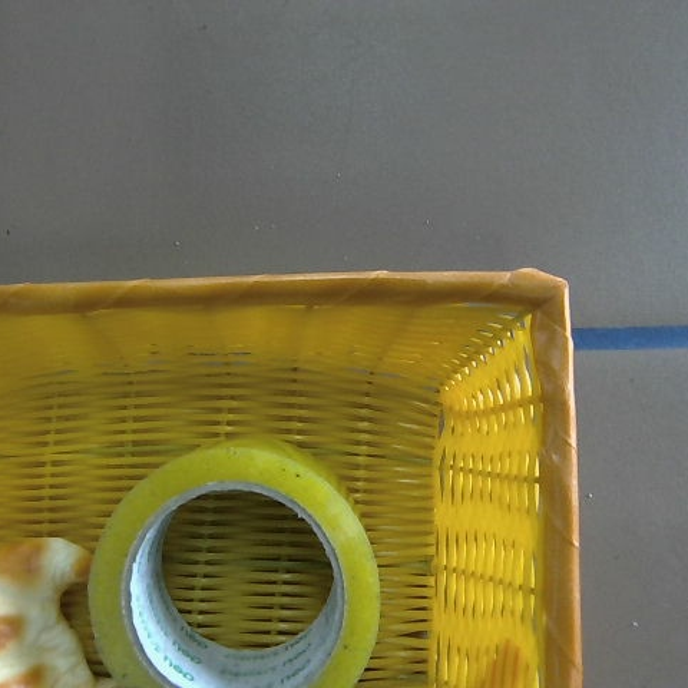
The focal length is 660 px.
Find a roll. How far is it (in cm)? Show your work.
Location: (149, 648)
Edges: (93, 563), (374, 563)
Apparent size = 374 - 93 = 281 px
Actual size ~ 10.4 cm
Distance from the camera = focal length * actual size / apparent size = 660 * 10.4 / 281 = 24.4 cm
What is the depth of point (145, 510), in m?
0.25
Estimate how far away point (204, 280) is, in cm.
24.3
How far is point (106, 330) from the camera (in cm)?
26.5
